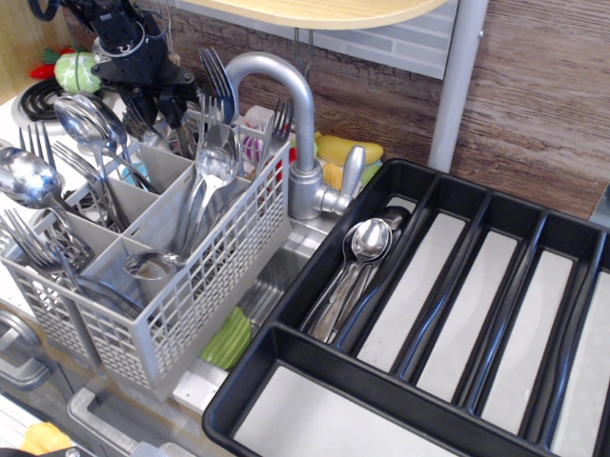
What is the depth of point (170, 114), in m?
0.562
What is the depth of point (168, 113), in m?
0.561
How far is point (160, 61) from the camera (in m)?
0.537
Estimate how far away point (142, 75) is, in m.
0.518
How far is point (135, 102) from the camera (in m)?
0.561
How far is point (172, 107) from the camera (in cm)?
54.8
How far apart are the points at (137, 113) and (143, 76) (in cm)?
6.4
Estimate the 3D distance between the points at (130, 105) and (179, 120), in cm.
4.9
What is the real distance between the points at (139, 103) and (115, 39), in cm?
9.4
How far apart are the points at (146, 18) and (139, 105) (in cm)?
9.3
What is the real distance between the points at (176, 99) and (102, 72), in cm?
7.1
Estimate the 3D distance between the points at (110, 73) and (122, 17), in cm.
8.7
